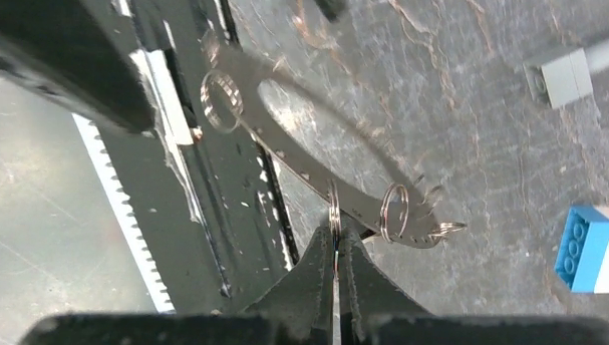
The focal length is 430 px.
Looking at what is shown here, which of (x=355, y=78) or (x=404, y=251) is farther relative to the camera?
(x=404, y=251)

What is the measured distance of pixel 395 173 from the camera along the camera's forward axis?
1.107ft

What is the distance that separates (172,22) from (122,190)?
5.32 inches

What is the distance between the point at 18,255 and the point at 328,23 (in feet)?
1.037

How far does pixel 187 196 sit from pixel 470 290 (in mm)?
255

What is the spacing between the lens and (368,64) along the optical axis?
310mm

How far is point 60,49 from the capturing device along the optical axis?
89 mm

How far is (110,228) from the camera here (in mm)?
365

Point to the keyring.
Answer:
(333, 212)

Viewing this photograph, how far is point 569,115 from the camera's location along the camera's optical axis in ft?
1.027

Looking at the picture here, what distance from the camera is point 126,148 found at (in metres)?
0.339

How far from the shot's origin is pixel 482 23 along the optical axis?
29.5 centimetres

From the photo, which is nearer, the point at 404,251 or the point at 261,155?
the point at 261,155

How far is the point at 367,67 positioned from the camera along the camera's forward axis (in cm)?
31.0

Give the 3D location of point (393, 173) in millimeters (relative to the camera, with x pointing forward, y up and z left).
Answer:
(338, 0, -71)

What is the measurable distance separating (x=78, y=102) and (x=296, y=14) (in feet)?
0.771

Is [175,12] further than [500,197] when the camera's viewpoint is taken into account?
No

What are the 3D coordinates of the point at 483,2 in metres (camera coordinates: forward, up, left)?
(0.290, 0.117, -0.123)
